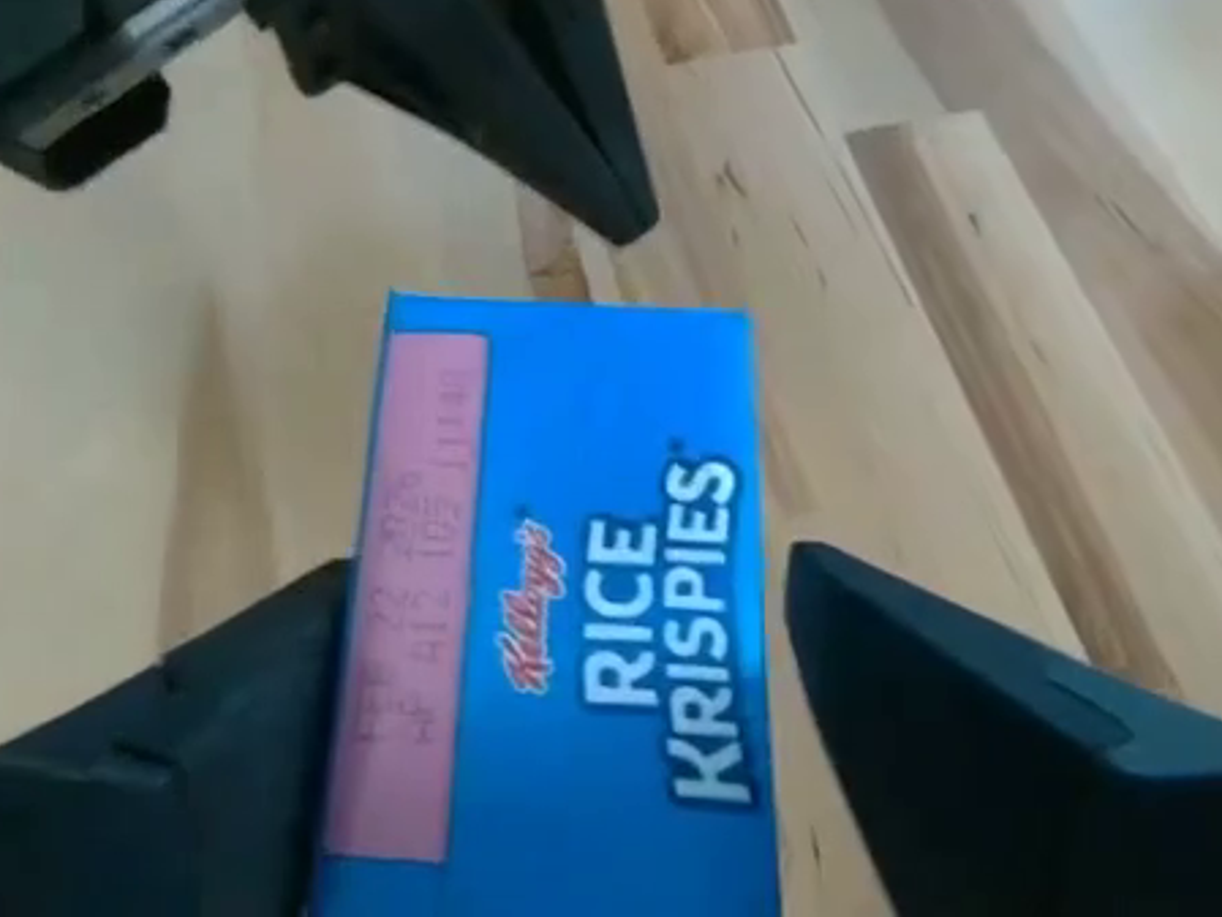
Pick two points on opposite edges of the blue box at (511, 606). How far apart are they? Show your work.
Real span ≈ 4.3 cm
Endpoints: (352, 606), (763, 606)
Apparent span = 763 - 352 = 411 px
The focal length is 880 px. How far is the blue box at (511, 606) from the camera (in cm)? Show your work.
Distance from the camera = focal length · real span / apparent span = 880 · 4.3 / 411 = 9.2 cm
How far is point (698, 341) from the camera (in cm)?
10.4
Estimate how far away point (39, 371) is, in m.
0.244
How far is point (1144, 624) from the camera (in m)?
0.201
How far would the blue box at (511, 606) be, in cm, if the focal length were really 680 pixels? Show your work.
Distance from the camera = focal length · real span / apparent span = 680 · 4.3 / 411 = 7.1 cm
